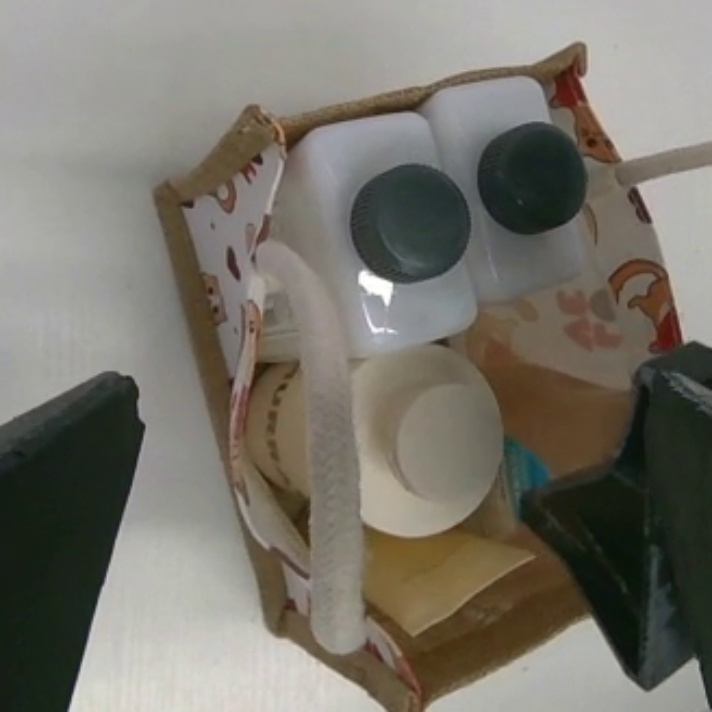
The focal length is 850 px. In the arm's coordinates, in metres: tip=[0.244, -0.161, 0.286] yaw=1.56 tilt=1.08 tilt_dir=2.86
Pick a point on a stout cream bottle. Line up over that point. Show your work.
Stout cream bottle: at (426, 441)
Where the gripper would land: (329, 392)
Error right in the image ~ 0.067 m
Error up in the image ~ -0.014 m
Image right, in the arm's axes = (cos(yaw), sin(yaw)) = (cos(1.56), sin(1.56)) = (0.011, 1.000)
Image up, in the arm's axes = (-sin(yaw), cos(yaw)) = (-1.000, 0.011)
Move = error right * image right + error up * image up = 0.067 * (0.011, 1.000) + (-0.014) * (-1.000, 0.011) = (0.015, 0.067) m
Goal = tip + move = (0.244, -0.161) + (0.015, 0.067) = (0.259, -0.094) m
Distance to move = sqrt(0.015**2 + 0.067**2) = 0.069 m
Already lined up (within 0.02 m)? 0.069 >= 0.02, so no
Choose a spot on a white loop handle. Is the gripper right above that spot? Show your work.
White loop handle: at (331, 476)
Where the gripper would land: (329, 392)
Error right in the image ~ -0.001 m
Error up in the image ~ -0.017 m
Image right, in the arm's axes = (cos(yaw), sin(yaw)) = (cos(1.56), sin(1.56)) = (0.011, 1.000)
Image up, in the arm's axes = (-sin(yaw), cos(yaw)) = (-1.000, 0.011)
Move = error right * image right + error up * image up = -0.001 * (0.011, 1.000) + (-0.017) * (-1.000, 0.011) = (0.017, -0.001) m
Goal = tip + move = (0.244, -0.161) + (0.017, -0.001) = (0.261, -0.162) m
Distance to move = sqrt(0.017**2 + (-0.001)**2) = 0.017 m
Lined up (within 0.02 m)? 0.017 < 0.02, so yes
